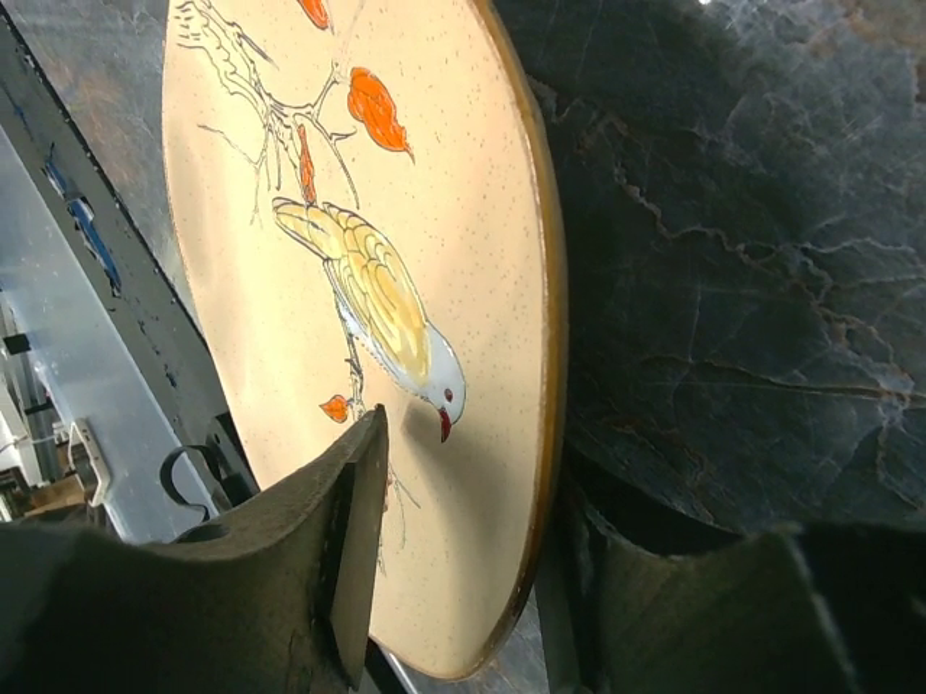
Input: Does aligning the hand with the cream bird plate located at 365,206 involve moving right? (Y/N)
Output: N
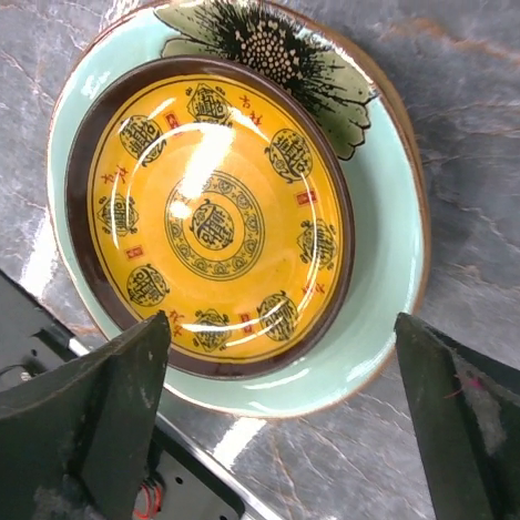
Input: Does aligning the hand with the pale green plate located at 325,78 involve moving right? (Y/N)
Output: Y
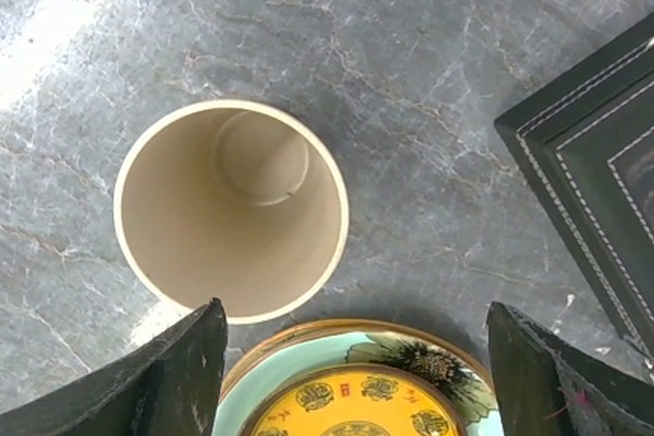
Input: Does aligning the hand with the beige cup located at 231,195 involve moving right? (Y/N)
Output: N
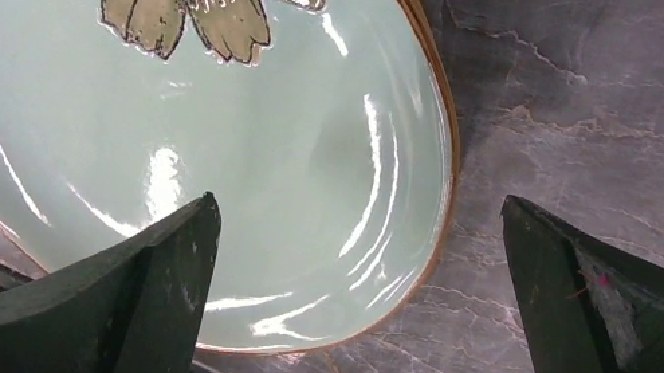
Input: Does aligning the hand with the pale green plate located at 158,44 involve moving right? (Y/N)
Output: N
